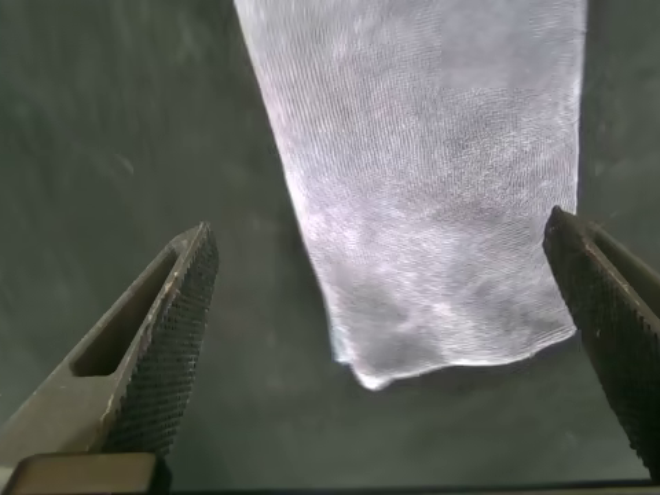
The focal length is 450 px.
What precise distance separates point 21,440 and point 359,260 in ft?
0.41

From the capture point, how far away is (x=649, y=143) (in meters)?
0.18

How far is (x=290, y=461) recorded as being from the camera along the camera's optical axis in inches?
8.98

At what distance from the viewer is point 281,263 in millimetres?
191

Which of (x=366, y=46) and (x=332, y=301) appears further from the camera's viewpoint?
(x=332, y=301)

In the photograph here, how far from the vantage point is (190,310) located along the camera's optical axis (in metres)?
0.10

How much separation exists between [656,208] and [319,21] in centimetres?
16.8

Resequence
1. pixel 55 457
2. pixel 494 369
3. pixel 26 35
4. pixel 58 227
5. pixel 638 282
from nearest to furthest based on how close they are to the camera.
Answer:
pixel 55 457, pixel 638 282, pixel 26 35, pixel 58 227, pixel 494 369

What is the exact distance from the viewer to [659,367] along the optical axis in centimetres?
7.7

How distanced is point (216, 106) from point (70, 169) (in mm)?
59

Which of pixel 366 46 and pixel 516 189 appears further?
pixel 516 189

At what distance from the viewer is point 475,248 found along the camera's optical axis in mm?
179

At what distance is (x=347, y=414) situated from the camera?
221mm

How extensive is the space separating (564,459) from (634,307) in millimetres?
219

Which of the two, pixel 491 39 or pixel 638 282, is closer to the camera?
pixel 638 282

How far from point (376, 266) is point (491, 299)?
0.05 metres

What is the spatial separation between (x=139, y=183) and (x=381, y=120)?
0.311 ft

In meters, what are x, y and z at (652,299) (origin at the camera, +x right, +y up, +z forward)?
(0.065, -0.010, 0.086)

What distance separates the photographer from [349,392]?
0.711 feet

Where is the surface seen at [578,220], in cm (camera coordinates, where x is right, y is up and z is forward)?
(6.2, 0.7, 10.9)

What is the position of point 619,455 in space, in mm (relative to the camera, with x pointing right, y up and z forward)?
(173, -125, 258)

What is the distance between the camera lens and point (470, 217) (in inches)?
6.90

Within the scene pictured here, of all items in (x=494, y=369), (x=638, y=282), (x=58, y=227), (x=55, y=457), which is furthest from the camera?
(x=494, y=369)
